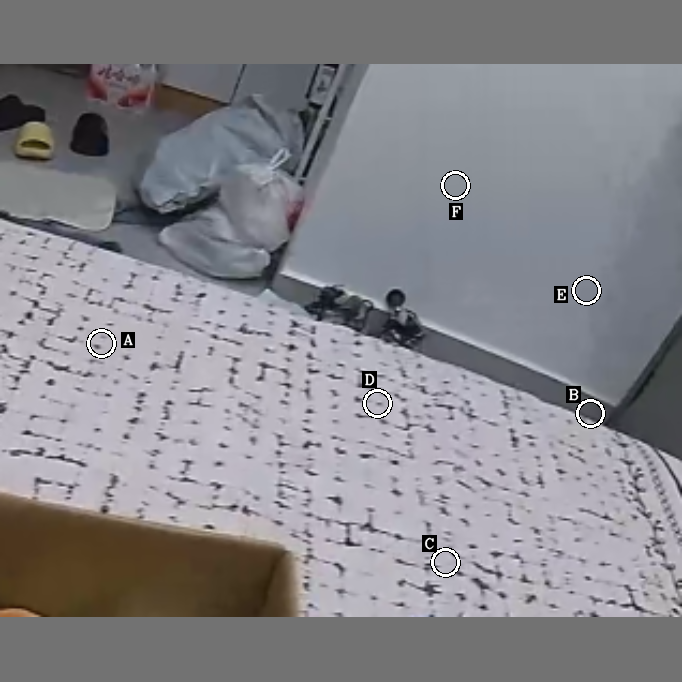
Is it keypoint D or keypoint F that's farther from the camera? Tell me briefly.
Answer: Keypoint F is further.
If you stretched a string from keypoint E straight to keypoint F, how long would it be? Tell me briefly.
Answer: Close to 1.3 ft.
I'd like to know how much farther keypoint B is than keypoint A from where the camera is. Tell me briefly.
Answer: About 4.1 ft.
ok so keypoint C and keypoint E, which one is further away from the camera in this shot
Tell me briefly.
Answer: Keypoint E lies farther out.
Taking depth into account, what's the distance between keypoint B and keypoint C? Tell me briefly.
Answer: Approximately 4.7 ft.
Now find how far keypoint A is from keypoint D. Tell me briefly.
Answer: It's about 0.8 ft.
